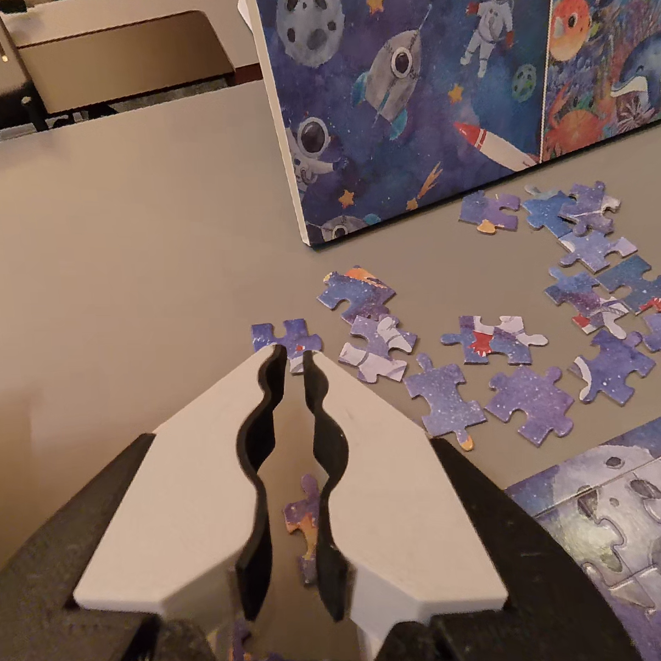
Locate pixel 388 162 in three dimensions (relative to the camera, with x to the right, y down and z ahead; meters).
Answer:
(0.028, -0.084, 0.249)

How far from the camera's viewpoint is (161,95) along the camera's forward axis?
13.48 inches

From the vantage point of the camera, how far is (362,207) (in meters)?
0.252

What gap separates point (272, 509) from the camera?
171mm

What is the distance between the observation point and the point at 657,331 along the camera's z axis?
22.7 cm

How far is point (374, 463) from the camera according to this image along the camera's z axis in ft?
0.284

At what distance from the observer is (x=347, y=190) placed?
0.245 meters

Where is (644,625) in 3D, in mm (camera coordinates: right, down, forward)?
(112, 106, 151)

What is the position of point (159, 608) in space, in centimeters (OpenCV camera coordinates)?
(-2.4, 4.0, 5.6)

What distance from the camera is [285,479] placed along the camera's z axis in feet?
0.584

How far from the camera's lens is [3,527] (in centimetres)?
16.1

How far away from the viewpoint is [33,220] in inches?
10.33
